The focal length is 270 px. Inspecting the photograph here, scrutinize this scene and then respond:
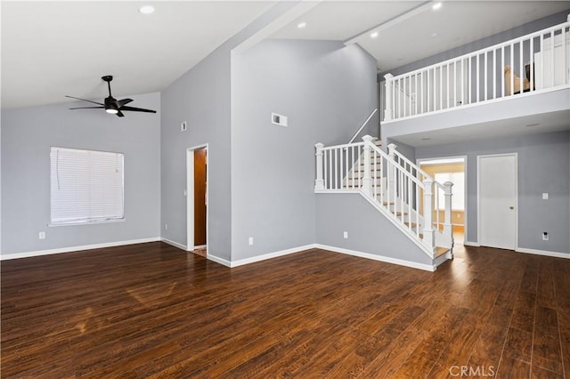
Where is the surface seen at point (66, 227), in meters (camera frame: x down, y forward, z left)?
(0.75, 5.45, 4.33)

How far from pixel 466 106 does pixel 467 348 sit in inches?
152

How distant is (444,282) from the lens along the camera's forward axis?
3.58 meters

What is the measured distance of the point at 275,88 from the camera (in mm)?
5039

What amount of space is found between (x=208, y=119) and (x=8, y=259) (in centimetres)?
431

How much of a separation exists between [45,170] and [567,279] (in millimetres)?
8655

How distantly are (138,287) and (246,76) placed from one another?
354 centimetres

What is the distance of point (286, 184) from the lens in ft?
17.0

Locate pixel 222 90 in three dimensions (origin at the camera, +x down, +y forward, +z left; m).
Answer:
(-1.66, 4.59, 1.05)

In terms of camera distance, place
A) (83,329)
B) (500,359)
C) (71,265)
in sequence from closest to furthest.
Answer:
(500,359)
(83,329)
(71,265)

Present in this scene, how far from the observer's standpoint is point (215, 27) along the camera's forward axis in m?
3.80

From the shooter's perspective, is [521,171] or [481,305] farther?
[521,171]

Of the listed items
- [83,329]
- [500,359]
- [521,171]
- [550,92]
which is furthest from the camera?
[521,171]

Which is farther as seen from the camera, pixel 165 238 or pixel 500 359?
pixel 165 238

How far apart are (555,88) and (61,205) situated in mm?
8414

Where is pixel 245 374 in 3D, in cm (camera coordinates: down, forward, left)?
(122, 181, 26)

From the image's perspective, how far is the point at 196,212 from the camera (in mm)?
5742

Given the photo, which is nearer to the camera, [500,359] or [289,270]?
[500,359]

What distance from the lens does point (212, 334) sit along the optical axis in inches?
90.7

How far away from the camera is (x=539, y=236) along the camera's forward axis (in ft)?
17.5

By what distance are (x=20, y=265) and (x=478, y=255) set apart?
7960 millimetres

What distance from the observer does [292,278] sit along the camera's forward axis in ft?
12.5

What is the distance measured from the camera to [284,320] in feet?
8.39
